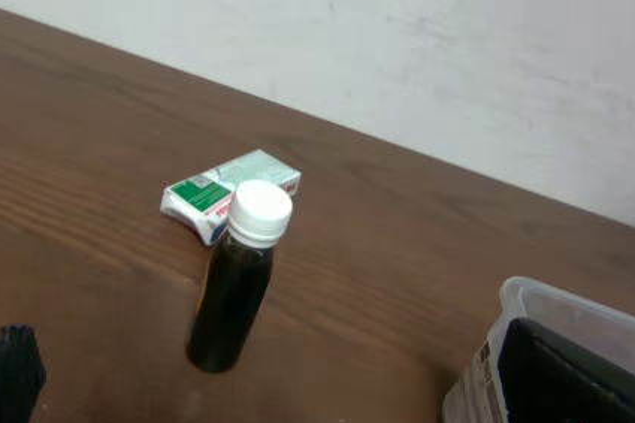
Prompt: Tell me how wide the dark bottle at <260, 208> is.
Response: 3.2 centimetres

